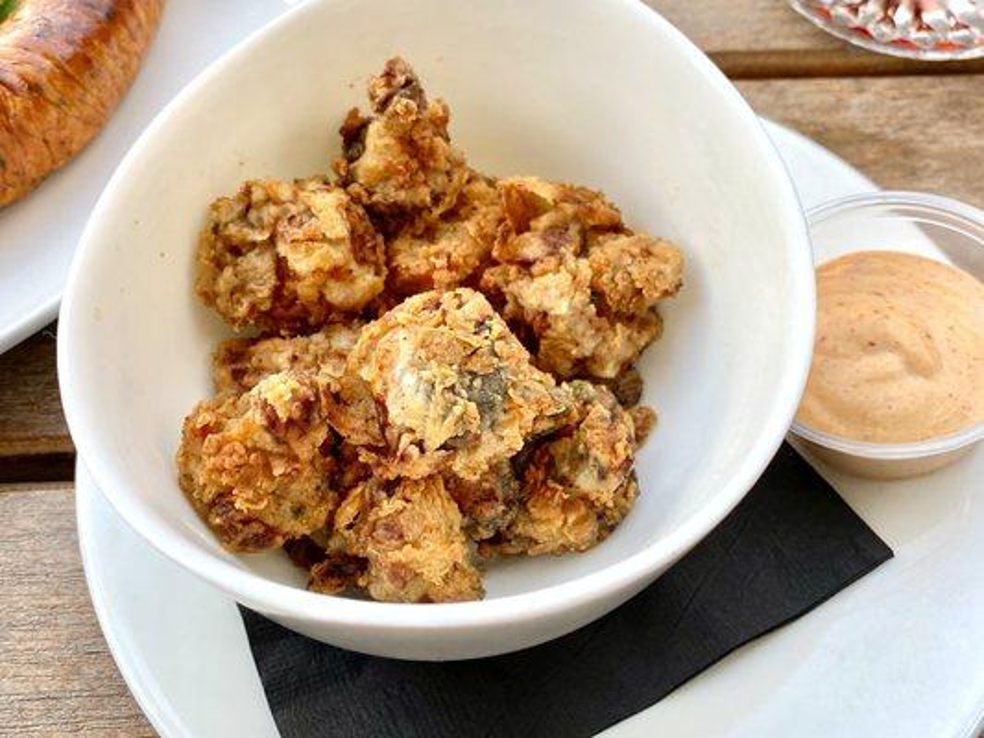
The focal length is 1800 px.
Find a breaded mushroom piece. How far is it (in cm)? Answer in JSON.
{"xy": [447, 386], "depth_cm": 39.5}
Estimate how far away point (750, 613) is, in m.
0.43
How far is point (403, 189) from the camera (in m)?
0.45
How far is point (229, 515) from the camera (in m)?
0.40
